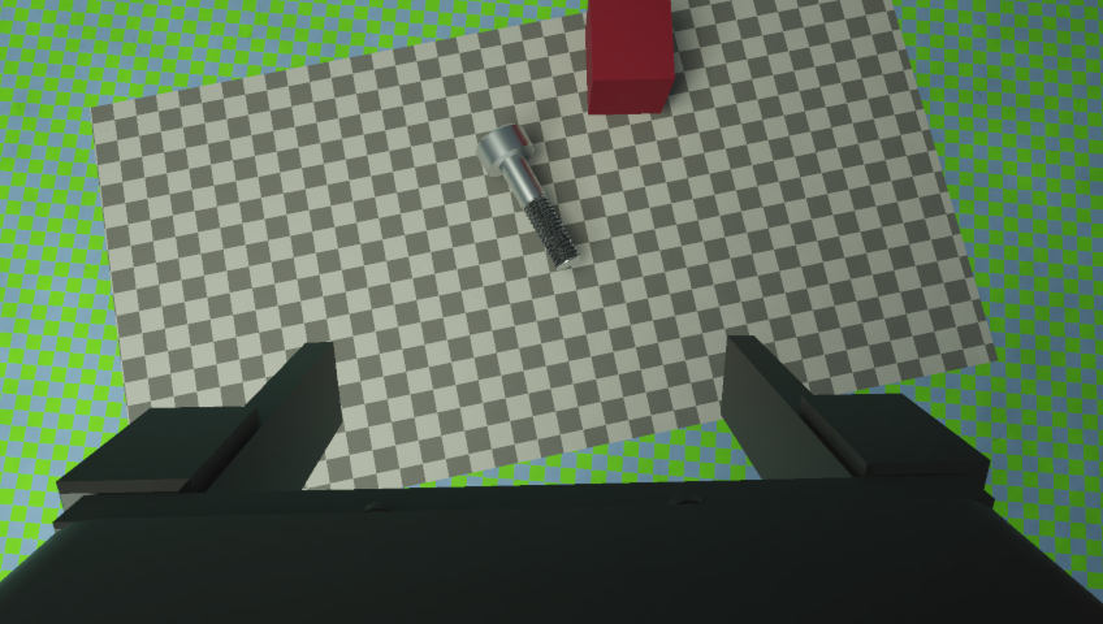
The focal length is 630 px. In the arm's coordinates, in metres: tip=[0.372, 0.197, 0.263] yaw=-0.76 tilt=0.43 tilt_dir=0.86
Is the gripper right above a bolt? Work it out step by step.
Bolt: pixel (511, 161)
Going straight down, the gripper lands at: (543, 385)
Error right in the picture ≈ -0.015 m
Error up in the picture ≈ 0.123 m
Picture right, in the arm's axes = (cos(yaw), sin(yaw)) = (cos(-0.76), sin(-0.76)) = (0.725, -0.689)
Picture up, in the arm's axes = (-sin(yaw), cos(yaw)) = (0.689, 0.725)
Move = error right × picture right + error up × picture up = -0.015 × (0.725, -0.689) + 0.123 × (0.689, 0.725) = (0.074, 0.100) m
Goal = tip + move = (0.372, 0.197) + (0.074, 0.100) = (0.446, 0.297) m
Distance to move = √(0.074² + 0.100²) = 0.124 m
Lined up (within 0.02 m)? 0.124 ≥ 0.02, so no
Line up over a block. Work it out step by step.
Block: pixel (628, 56)
Going straight down, the gripper lands at: (543, 385)
Error right in the picture ≈ 0.049 m
Error up in the picture ≈ 0.173 m
Picture right, in the arm's axes = (cos(yaw), sin(yaw)) = (cos(-0.76), sin(-0.76)) = (0.725, -0.689)
Picture up, in the arm's axes = (-sin(yaw), cos(yaw)) = (0.689, 0.725)
Move = error right × picture right + error up × picture up = 0.049 × (0.725, -0.689) + 0.173 × (0.689, 0.725) = (0.155, 0.092) m
Goal = tip + move = (0.372, 0.197) + (0.155, 0.092) = (0.527, 0.289) m
Distance to move = √(0.155² + 0.092²) = 0.180 m
Already lined up (within 0.02 m)? 0.180 ≥ 0.02, so no
